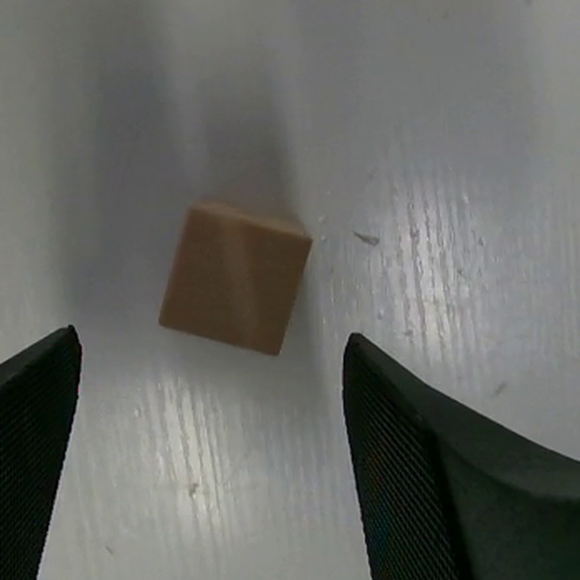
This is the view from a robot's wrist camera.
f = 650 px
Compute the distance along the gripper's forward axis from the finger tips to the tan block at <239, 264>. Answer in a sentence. The gripper's remaining advance to be level with the tan block at <239, 264> is 1.4 centimeters.
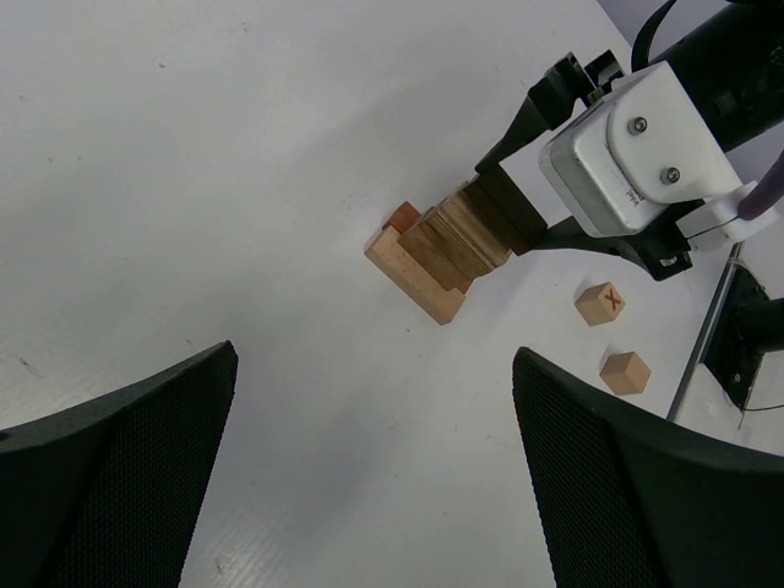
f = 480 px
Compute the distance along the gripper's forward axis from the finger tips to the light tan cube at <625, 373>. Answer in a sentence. The gripper's remaining advance to be level with the light tan cube at <625, 373> is 15.7 centimeters.
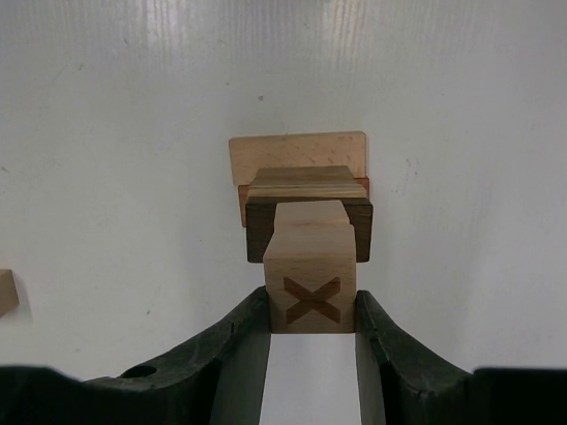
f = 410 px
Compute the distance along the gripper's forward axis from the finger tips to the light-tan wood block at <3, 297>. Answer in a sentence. The gripper's remaining advance to be level with the light-tan wood block at <3, 297> is 7.4 centimeters.
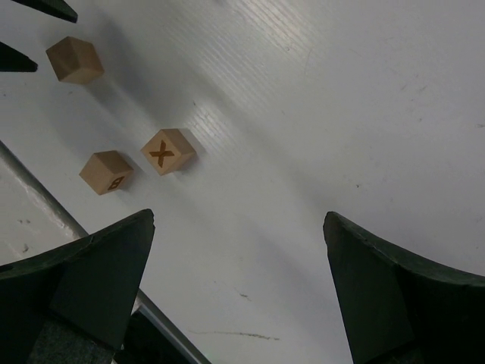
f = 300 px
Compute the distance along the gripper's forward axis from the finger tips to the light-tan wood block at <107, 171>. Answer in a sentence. The gripper's remaining advance to be level with the light-tan wood block at <107, 171> is 10.3 centimeters.
